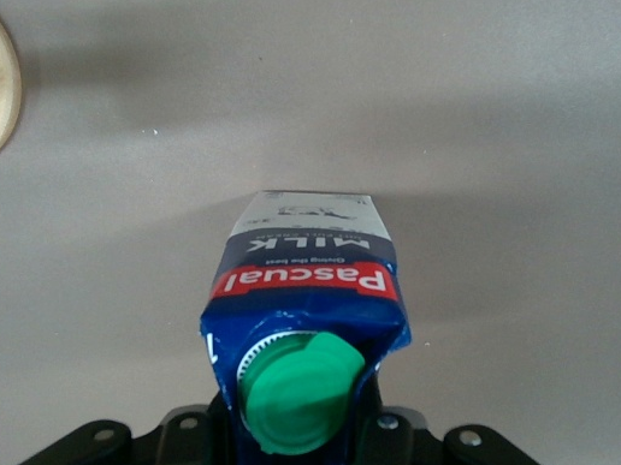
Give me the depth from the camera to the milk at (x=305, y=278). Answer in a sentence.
That's 13.8 centimetres.
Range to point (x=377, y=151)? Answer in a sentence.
The camera is 30.2 centimetres from point (x=377, y=151).
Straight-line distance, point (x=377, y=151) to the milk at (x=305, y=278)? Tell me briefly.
Straight line: 18.2 centimetres.
